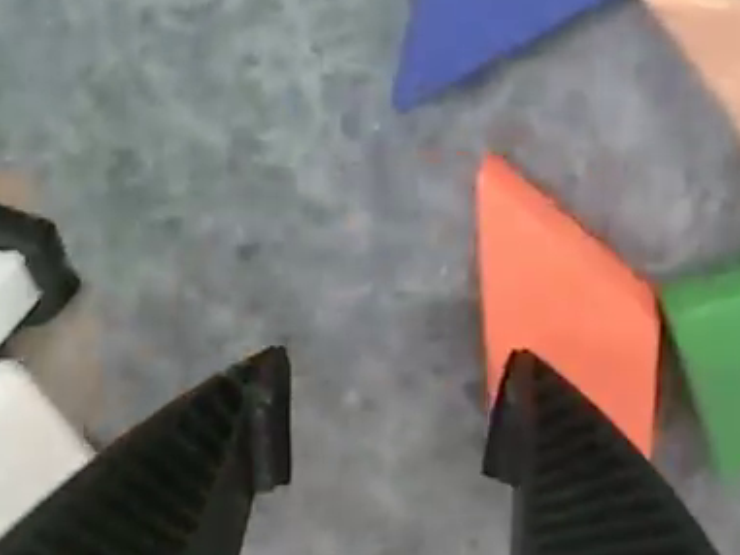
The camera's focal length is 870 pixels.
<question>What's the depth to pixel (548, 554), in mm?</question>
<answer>The camera is 91mm from pixel (548, 554).</answer>
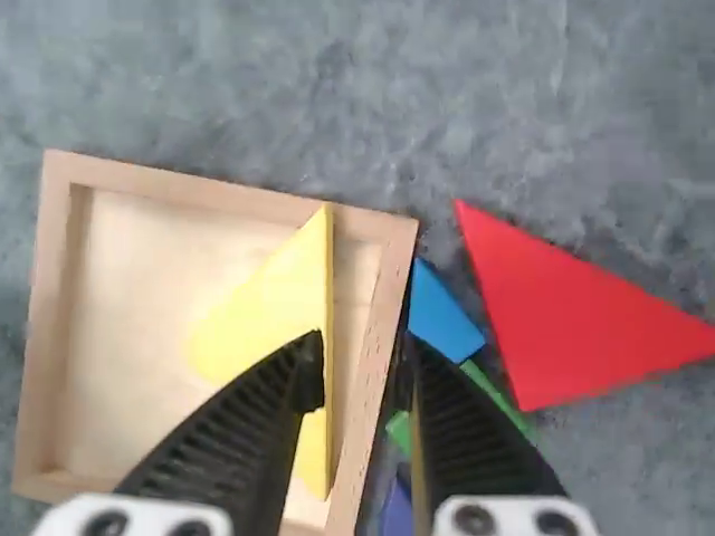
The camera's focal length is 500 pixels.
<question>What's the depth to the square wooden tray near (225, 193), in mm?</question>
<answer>The camera is 160mm from the square wooden tray near (225, 193).</answer>
